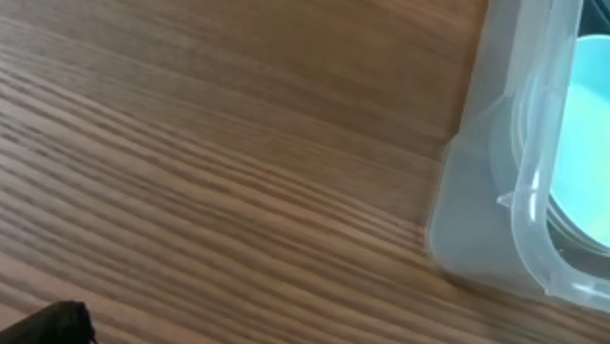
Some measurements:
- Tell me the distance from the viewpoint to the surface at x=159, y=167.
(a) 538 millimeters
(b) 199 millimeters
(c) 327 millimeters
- (c) 327 millimeters
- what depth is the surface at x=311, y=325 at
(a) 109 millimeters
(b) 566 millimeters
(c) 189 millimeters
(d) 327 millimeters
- (d) 327 millimeters
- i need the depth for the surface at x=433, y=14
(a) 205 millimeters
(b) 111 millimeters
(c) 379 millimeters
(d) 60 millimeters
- (c) 379 millimeters
